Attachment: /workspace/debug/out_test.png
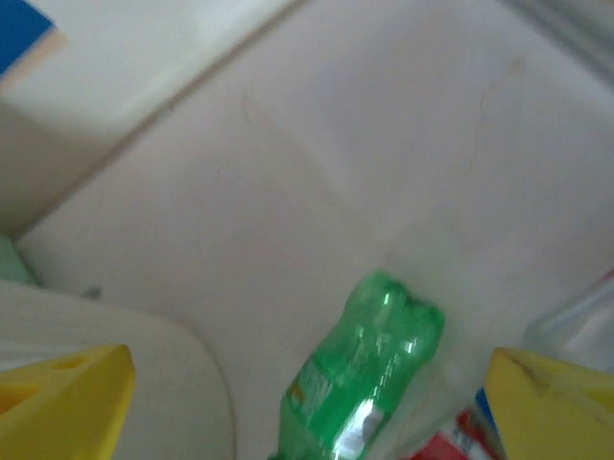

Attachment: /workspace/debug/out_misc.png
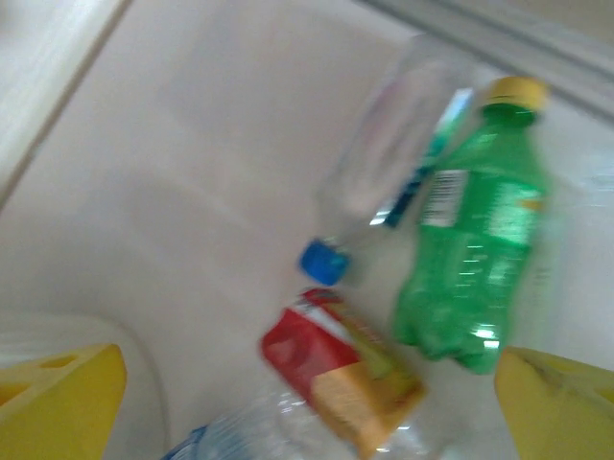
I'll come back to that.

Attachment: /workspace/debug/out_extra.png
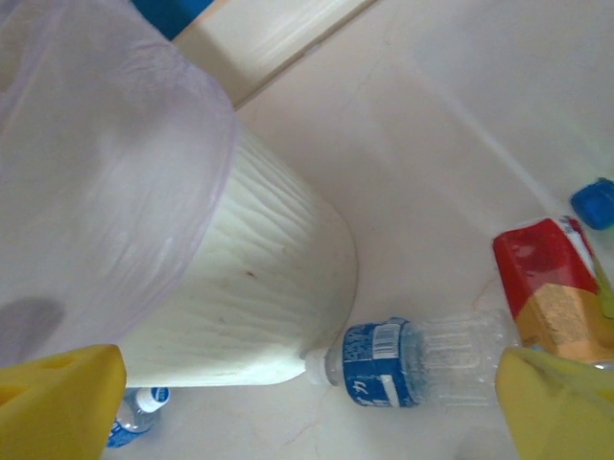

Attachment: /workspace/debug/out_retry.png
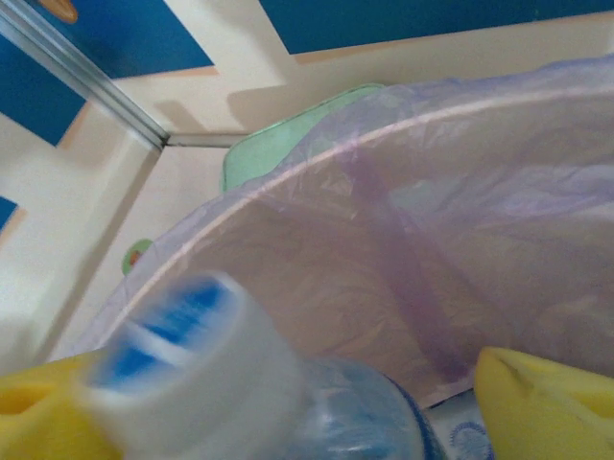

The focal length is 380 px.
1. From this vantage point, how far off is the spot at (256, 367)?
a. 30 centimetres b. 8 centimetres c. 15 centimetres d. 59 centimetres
b.
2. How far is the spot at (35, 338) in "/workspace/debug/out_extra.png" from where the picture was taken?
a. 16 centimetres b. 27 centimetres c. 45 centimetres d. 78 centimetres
a.
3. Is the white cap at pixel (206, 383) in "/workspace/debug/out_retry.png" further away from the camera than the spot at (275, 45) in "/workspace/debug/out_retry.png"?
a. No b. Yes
a.
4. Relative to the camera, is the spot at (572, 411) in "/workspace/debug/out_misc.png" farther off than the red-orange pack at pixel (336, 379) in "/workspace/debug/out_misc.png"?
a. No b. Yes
a.
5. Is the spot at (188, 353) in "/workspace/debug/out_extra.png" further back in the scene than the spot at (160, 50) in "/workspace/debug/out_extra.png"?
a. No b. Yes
b.
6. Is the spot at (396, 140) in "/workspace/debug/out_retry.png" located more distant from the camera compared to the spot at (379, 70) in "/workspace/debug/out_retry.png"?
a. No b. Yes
a.
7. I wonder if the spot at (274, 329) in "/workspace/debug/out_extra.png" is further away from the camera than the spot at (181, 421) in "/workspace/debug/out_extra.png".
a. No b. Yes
a.
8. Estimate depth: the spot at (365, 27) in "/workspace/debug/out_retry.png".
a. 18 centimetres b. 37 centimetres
b.
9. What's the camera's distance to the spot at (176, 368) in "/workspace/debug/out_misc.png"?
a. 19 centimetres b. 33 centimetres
b.
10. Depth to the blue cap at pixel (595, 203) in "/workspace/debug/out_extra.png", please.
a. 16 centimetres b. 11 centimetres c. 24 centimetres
c.
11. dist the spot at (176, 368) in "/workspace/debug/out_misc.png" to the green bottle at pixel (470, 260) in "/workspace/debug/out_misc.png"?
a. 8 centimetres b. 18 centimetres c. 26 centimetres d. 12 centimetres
c.
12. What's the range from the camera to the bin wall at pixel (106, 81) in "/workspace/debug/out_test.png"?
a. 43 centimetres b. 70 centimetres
a.
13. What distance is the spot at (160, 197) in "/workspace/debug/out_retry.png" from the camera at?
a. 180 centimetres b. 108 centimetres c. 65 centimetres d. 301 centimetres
c.
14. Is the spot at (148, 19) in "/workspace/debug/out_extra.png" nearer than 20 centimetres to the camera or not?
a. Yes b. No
b.
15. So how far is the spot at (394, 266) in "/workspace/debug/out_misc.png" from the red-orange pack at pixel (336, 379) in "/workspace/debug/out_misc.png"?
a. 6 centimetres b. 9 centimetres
b.
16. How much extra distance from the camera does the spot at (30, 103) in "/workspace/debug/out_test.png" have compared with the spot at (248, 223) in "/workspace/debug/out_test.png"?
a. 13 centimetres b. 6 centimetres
b.
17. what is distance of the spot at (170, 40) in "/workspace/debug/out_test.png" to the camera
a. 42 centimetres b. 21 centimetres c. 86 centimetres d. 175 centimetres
a.
